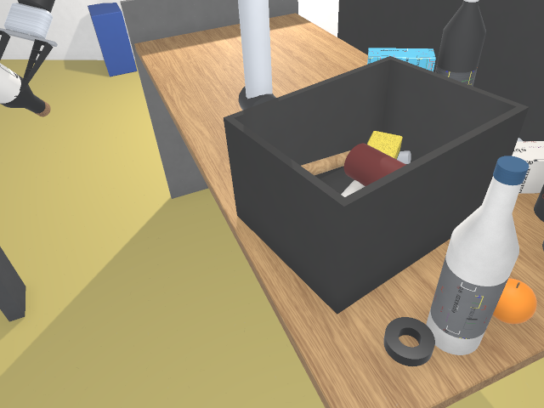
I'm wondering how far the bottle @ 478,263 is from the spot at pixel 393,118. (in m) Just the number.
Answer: 0.512
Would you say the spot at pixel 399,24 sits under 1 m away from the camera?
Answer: no
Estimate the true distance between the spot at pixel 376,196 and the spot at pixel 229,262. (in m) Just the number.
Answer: 1.327
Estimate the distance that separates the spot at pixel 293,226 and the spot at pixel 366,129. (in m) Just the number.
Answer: 0.383
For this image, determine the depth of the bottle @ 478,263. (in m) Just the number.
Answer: 0.504
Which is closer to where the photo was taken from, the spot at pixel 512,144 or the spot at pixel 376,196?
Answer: spot at pixel 376,196
